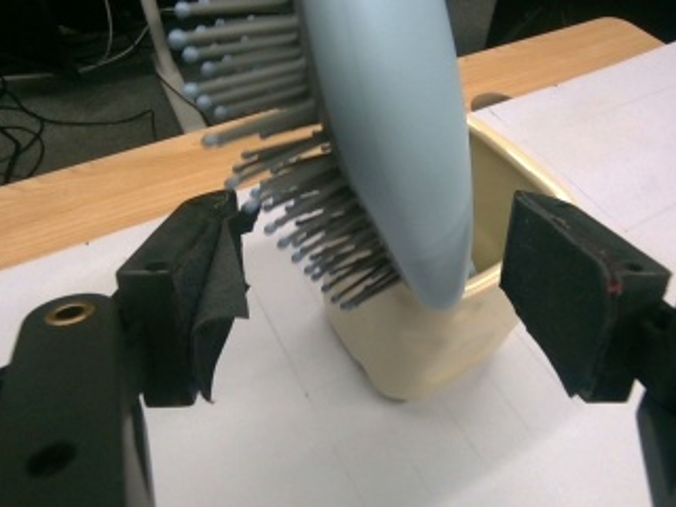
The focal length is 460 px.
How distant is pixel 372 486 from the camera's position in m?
0.21

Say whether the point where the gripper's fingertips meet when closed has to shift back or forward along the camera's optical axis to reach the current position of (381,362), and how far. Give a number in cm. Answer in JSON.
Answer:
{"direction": "forward", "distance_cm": 9.9}

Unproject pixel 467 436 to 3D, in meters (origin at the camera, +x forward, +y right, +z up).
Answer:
(0.225, 0.065, -0.091)

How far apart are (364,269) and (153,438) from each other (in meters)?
0.16

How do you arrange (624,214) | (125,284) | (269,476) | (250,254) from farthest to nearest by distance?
(624,214) > (250,254) > (269,476) > (125,284)

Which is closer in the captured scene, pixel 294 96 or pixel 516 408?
pixel 294 96

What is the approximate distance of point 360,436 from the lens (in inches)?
8.83

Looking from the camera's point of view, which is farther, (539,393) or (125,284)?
(539,393)

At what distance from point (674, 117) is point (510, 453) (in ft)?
1.12

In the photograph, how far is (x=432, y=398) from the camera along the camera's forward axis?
23.6cm

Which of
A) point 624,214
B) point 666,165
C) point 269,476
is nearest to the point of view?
point 269,476

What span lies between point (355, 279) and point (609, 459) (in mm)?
185

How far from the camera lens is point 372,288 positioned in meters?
0.12

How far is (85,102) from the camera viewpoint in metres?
1.48

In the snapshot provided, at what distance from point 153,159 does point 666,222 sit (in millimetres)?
383

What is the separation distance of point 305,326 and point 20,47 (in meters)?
1.58

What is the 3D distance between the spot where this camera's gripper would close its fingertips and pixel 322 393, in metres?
0.15

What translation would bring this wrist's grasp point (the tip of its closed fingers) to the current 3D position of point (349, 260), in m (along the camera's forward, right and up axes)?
(0.013, -0.005, -0.006)

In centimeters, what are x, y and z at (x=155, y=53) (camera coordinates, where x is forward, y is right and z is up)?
(156.7, -61.9, 67.8)

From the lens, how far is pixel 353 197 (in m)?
0.11

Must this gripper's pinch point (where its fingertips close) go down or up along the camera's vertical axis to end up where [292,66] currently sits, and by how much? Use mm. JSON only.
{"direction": "up", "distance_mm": 36}

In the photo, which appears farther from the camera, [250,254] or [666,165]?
[666,165]

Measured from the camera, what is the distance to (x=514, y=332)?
25.9 cm

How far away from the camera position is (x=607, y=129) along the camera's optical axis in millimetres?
372

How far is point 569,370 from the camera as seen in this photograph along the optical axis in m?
0.09

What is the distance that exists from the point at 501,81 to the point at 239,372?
36.9 cm

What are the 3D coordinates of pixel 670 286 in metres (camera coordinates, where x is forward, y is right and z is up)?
(0.281, 0.210, -0.021)
